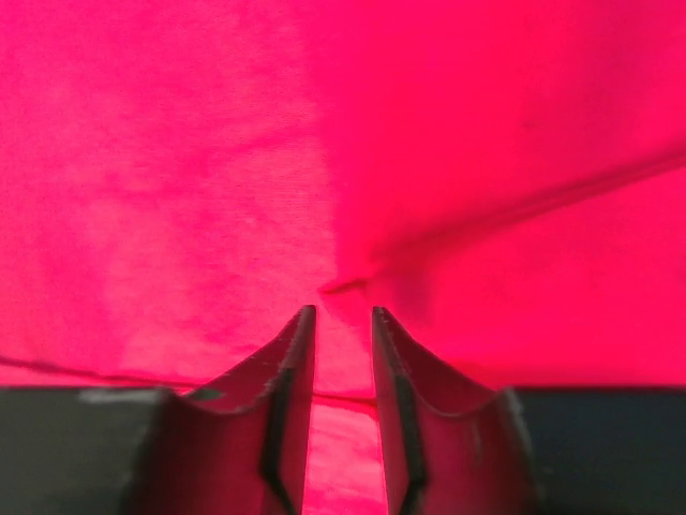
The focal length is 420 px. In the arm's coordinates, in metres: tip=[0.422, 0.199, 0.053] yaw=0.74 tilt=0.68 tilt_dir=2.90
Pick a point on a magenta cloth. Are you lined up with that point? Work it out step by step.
Magenta cloth: pixel (222, 165)
Spot straight below the gripper: (379, 281)
Gap right in the picture ≈ -0.077 m
Gap up in the picture ≈ 0.047 m
Picture right, in the arm's axes = (cos(yaw), sin(yaw)) = (cos(0.74), sin(0.74)) = (0.738, 0.674)
Picture up, in the arm's axes = (-sin(yaw), cos(yaw)) = (-0.674, 0.738)
Move = gap right · picture right + gap up · picture up = -0.077 · (0.738, 0.674) + 0.047 · (-0.674, 0.738) = (-0.089, -0.017) m
Target = tip + move = (0.422, 0.199) + (-0.089, -0.017) = (0.333, 0.182) m
Distance to move = √((-0.089)² + (-0.017)²) = 0.091 m
Lined up (within 0.02 m)? 0.091 ≥ 0.02, so no
